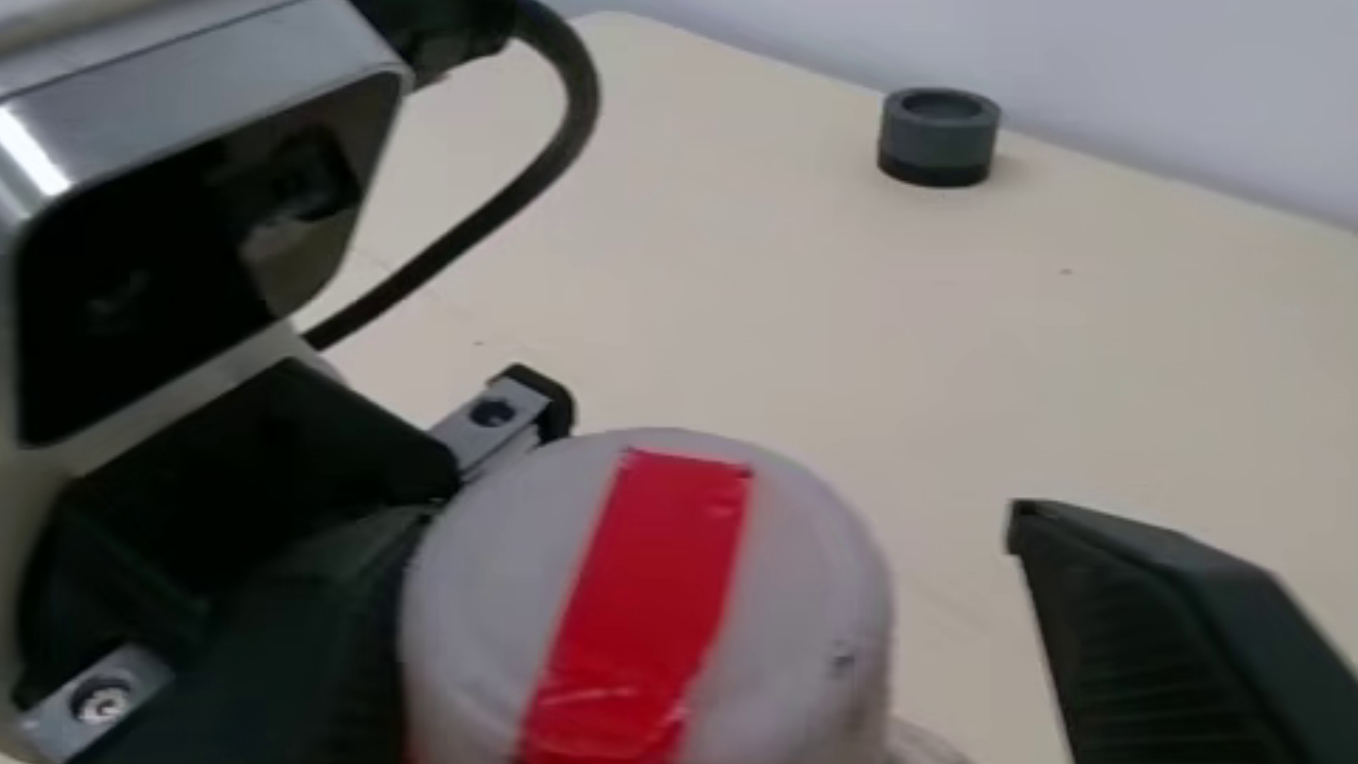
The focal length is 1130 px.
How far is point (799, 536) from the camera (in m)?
0.094
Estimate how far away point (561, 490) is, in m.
0.098
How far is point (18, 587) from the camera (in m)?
0.141
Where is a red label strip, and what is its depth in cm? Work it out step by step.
Pixel: (637, 632)
Endpoints: (554, 648), (692, 679)
Apparent size = √((692 - 554)² + (679 - 648)²) = 141 px
True size ≈ 1.1 cm
Depth = focal length × true size / apparent size = 1130 × 1.1 / 141 = 8.8 cm
